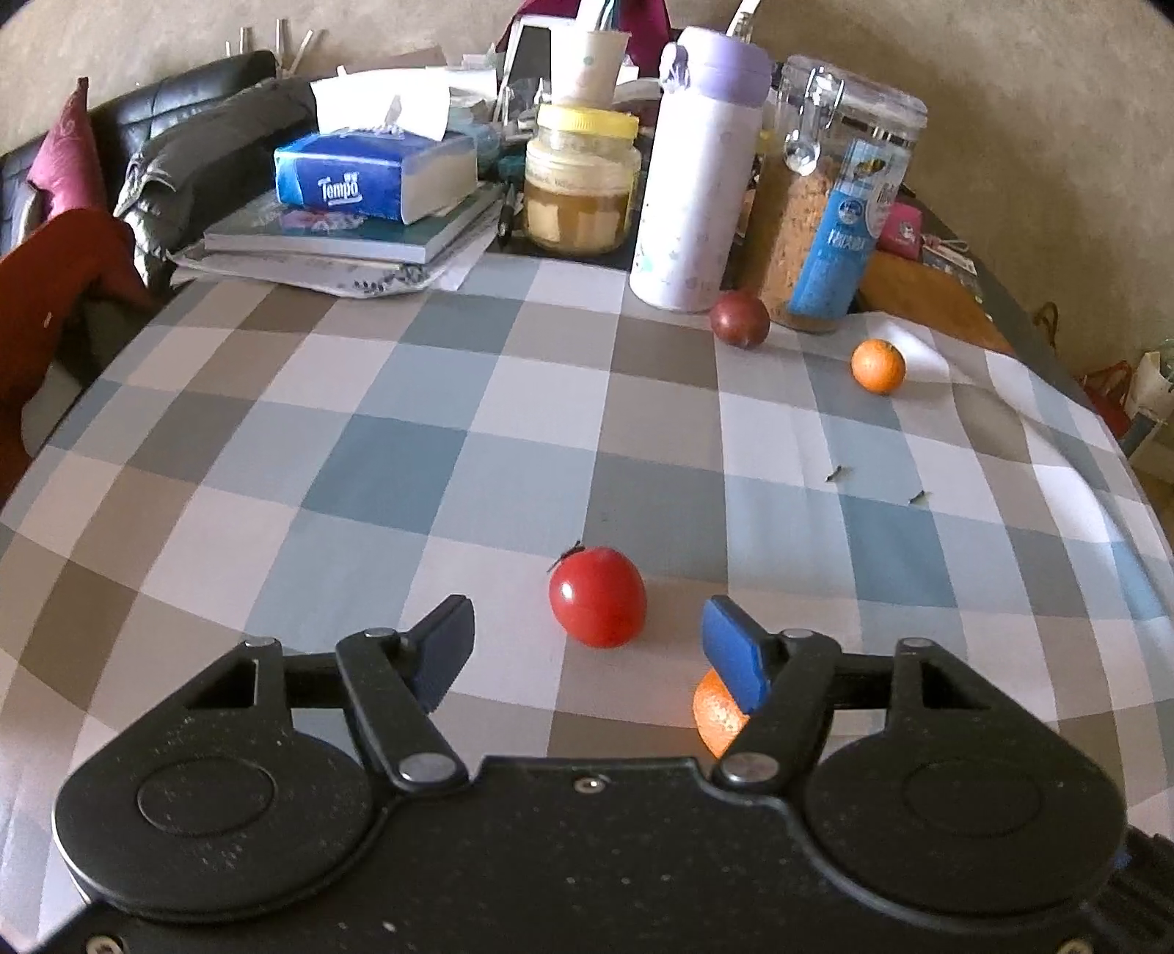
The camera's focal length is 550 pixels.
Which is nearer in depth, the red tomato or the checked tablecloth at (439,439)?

The red tomato

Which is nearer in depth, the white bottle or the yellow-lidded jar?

The white bottle

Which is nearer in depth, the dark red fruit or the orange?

The orange

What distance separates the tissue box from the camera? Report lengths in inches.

About 14 in

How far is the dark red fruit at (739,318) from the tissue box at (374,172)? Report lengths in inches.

About 12 in

